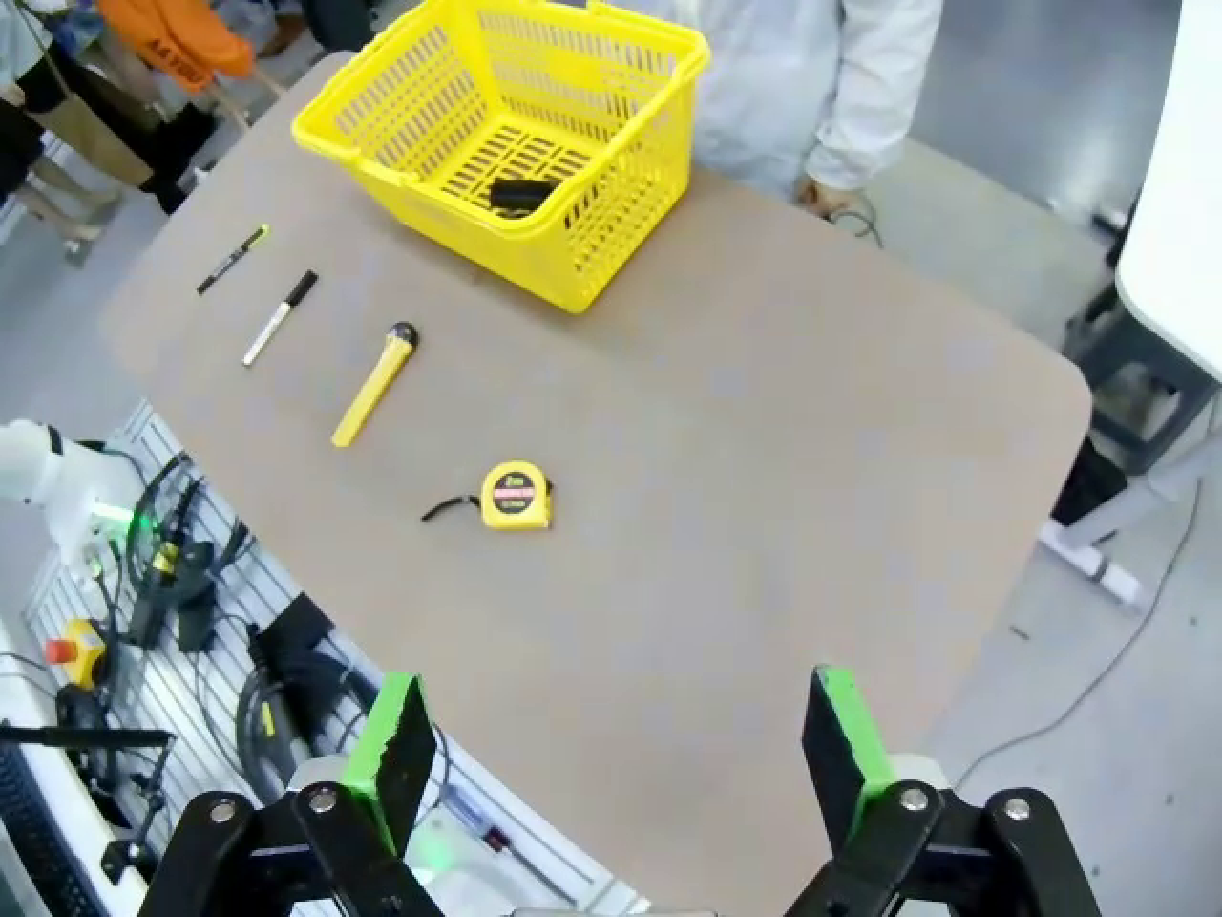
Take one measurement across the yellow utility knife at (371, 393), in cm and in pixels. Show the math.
Real span ~ 13.9 cm
Endpoints: (343, 446), (409, 325)
Span in pixels = sqrt((409 - 343)**2 + (446 - 325)**2) = 138 px
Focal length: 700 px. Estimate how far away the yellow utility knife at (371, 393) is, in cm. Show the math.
Depth = focal length * real span / span in pixels = 700 * 13.9 / 138 = 70.5 cm
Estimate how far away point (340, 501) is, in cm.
65.1
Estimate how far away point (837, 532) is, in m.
0.55
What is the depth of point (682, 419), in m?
0.60
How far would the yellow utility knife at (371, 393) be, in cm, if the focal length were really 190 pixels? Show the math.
Depth = focal length * real span / span in pixels = 190 * 13.9 / 138 = 19.1 cm
